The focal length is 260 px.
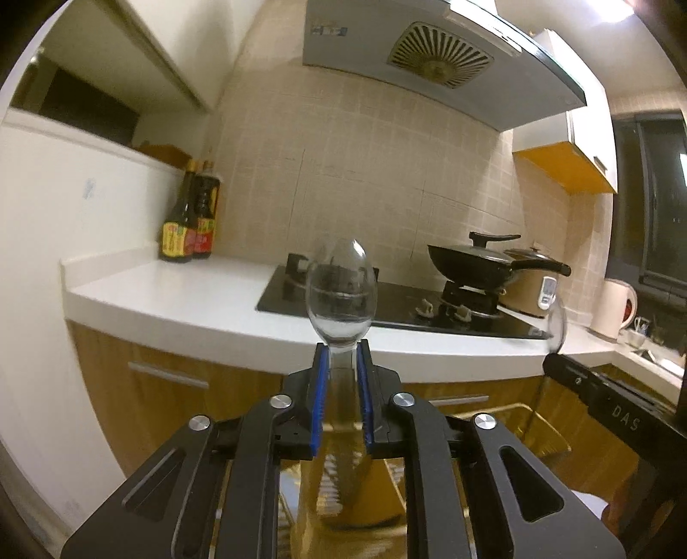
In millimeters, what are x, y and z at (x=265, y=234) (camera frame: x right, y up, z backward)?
(-267, 178, -861)

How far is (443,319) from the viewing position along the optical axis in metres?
0.531

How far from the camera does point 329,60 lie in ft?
2.283

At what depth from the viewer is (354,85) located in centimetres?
78.0

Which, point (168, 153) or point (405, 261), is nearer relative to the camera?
point (168, 153)

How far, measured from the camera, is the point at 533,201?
1.002 m

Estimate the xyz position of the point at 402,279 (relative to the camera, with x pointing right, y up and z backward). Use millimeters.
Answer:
(220, 27, -977)

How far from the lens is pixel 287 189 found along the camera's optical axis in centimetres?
84.0

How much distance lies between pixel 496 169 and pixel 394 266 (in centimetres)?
65.6

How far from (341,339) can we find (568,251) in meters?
1.589

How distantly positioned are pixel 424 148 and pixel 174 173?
0.869m

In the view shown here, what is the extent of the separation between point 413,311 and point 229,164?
0.758 m

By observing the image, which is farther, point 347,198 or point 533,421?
point 347,198

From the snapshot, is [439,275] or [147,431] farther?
[439,275]

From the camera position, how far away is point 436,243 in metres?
0.970

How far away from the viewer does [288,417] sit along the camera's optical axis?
0.075 m

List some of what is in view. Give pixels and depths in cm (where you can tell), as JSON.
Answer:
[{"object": "steel spoon", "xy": [341, 293], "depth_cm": 12.5}, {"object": "white counter", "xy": [180, 296], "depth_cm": 38.1}, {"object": "kettle", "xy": [614, 307]}, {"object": "beige slotted utensil holder", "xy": [536, 430], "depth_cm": 53.5}]

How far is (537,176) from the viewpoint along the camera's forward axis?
977 mm
